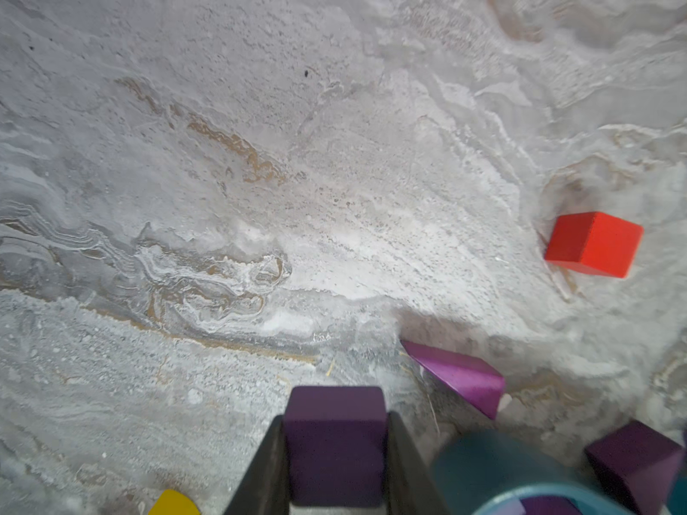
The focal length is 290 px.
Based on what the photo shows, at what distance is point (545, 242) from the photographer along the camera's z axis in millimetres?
193

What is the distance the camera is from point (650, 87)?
0.621ft

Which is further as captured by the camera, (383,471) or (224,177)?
(224,177)

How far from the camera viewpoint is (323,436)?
0.081m

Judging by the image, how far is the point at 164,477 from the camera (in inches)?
7.73

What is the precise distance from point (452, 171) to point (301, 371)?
160mm

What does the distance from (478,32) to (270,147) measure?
0.149m

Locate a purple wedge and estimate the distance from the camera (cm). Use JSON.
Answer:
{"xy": [457, 377], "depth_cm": 16.6}

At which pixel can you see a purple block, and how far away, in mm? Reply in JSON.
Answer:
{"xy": [333, 423], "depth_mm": 80}

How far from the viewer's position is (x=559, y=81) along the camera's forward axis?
189mm

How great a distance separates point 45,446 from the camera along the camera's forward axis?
195 millimetres

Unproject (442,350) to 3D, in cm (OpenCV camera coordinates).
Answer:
(6.5, 5.8, 19.0)

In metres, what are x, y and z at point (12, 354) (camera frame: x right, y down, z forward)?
(-0.225, 0.062, 0.192)

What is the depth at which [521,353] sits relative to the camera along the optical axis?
196 millimetres

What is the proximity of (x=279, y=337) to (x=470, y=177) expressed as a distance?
0.526ft

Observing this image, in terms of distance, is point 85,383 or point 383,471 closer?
point 383,471

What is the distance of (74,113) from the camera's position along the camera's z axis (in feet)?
0.610

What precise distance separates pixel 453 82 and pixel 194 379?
0.821 ft

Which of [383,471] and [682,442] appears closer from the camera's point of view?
[383,471]

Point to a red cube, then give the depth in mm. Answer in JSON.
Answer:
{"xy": [592, 243], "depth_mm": 164}
